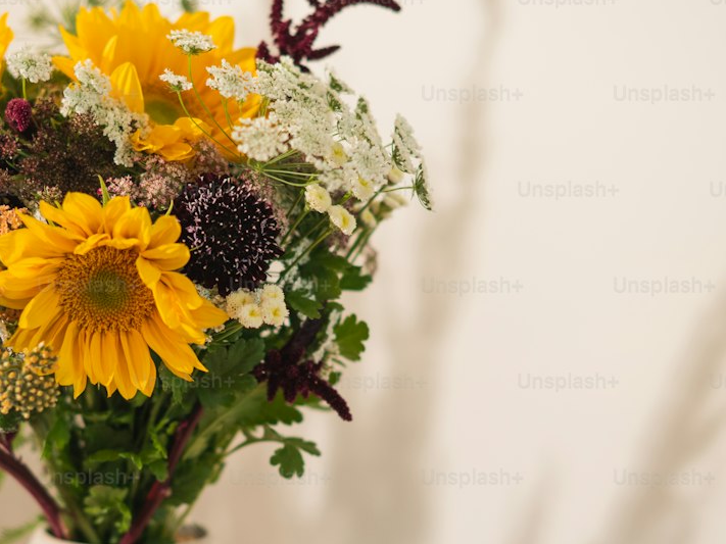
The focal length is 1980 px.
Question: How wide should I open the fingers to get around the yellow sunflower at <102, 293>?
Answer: Around 0.102 m.

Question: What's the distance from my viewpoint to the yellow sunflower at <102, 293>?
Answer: Around 0.856 m.

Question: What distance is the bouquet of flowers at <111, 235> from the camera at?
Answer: Around 0.848 m.

